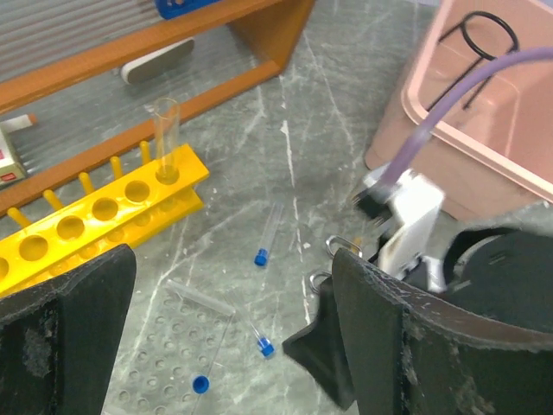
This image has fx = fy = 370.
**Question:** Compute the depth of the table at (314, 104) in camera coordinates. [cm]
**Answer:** ~53.9 cm

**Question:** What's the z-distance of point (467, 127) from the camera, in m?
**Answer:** ~0.600 m

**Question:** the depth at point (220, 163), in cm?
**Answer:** ~46.3 cm

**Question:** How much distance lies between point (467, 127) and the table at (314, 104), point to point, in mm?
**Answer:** ~249 mm

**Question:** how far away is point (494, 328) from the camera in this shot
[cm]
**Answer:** ~7.5 cm

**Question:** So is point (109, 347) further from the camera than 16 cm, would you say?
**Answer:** nope

